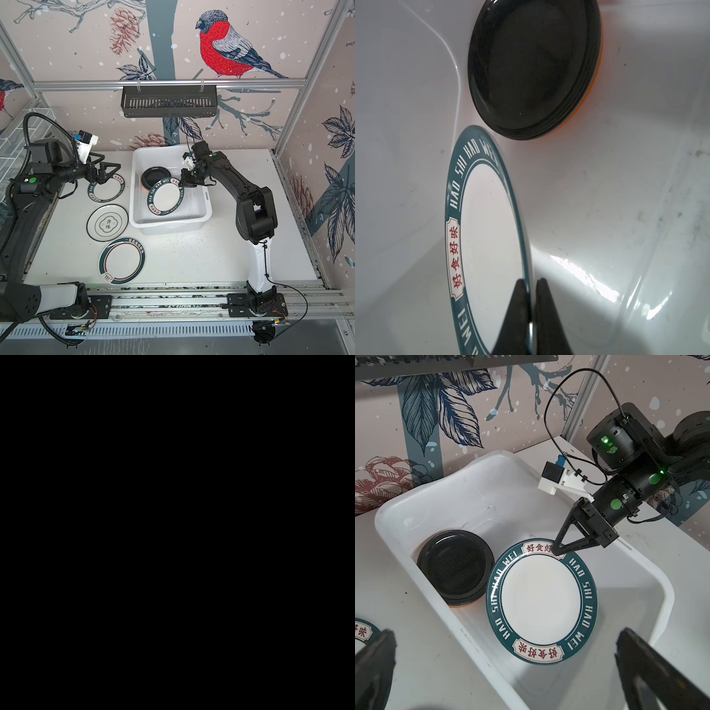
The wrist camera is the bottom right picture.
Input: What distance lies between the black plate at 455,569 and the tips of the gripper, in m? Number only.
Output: 0.377
